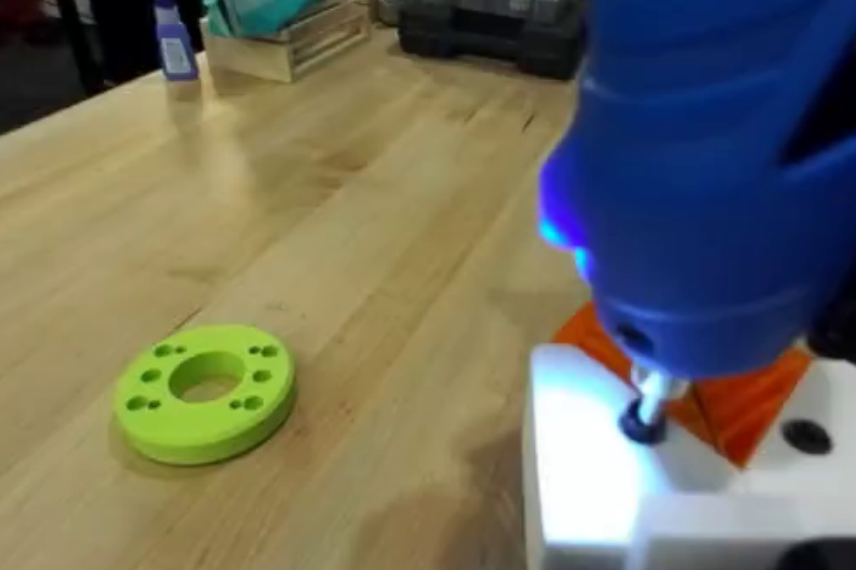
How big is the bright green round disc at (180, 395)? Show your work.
Real size ≈ 8.8 cm
Opposite edges: (115, 395), (291, 395)
Size in pixels = 291 - 115 = 176 px
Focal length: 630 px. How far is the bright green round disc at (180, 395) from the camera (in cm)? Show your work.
Distance from the camera = focal length * real size / size in pixels = 630 * 8.8 / 176 = 31.5 cm
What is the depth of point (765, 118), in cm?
9.8
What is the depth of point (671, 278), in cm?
11.9
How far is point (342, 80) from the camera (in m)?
0.73
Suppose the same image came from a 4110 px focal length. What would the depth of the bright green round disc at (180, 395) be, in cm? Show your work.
Distance from the camera = focal length * real size / size in pixels = 4110 * 8.8 / 176 = 205.5 cm
